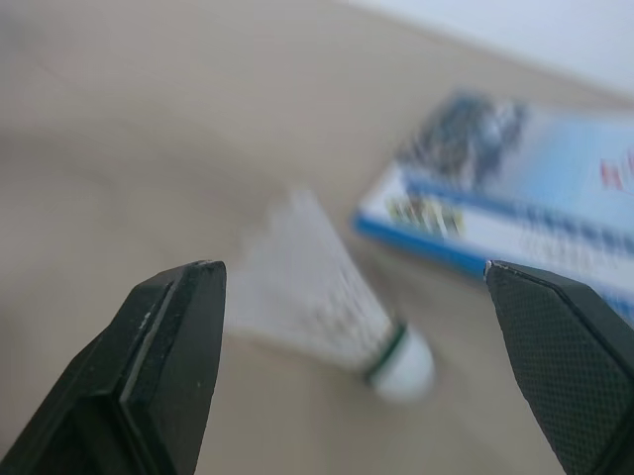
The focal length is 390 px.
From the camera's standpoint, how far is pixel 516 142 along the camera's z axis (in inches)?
9.27

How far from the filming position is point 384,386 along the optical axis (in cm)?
14.6

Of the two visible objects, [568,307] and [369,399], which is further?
[369,399]

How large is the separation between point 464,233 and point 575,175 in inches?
3.13

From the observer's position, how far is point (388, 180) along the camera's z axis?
21.8cm

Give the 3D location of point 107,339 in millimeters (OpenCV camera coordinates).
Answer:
(-34, 16, 62)

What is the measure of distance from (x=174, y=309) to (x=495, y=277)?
0.08 metres

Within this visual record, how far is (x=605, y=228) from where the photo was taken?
177mm

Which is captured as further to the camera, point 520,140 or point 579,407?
point 520,140

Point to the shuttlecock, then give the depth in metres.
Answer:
[332,312], 0.169 metres

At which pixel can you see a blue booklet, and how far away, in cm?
[515,198], 19.8 cm

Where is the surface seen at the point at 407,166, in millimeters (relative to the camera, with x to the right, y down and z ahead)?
(51, -42, 228)

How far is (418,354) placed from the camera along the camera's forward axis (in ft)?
0.51

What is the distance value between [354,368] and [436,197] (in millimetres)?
101

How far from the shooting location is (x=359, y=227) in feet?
0.65

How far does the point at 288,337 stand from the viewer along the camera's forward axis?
0.520ft

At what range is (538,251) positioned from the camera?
170mm

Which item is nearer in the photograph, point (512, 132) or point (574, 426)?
point (574, 426)

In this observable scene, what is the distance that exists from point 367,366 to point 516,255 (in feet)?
0.27
